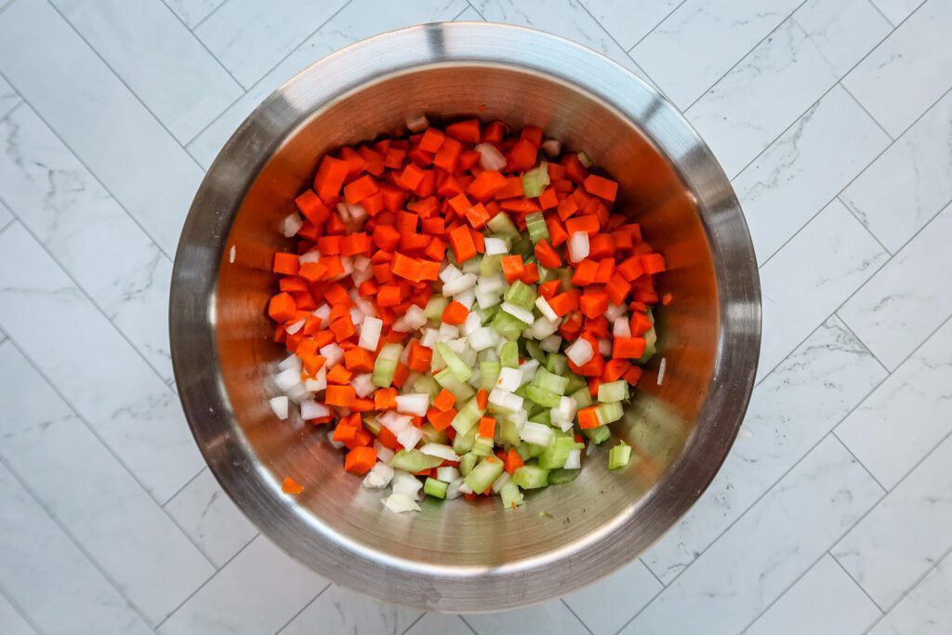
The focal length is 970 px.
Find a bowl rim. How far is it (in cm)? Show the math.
Pixel: (212, 245)
Opposite edges: (393, 32), (531, 602)
Size in the image = sqrt((531 - 393)^2 + (602 - 32)^2) = 586 px
Real size: about 25.9 cm
Depth = focal length * real size / size in the image = 970 * 25.9 / 586 = 42.9 cm
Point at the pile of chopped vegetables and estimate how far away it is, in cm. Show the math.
Pixel: (462, 311)
Opposite edges: (373, 143), (553, 482)
Size in the image = sqrt((553 - 373)^2 + (482 - 143)^2) = 384 px
Real size: about 19.0 cm
Depth = focal length * real size / size in the image = 970 * 19.0 / 384 = 48.0 cm
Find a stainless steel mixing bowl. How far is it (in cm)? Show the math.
Pixel: (303, 451)
Opposite edges: (207, 461), (726, 180)
Size in the image = sqrt((726 - 207)^2 + (461 - 180)^2) = 590 px
Real size: about 26.5 cm
Depth = focal length * real size / size in the image = 970 * 26.5 / 590 = 43.6 cm
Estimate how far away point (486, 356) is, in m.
0.487
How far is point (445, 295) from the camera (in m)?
0.485
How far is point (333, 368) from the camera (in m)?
0.475
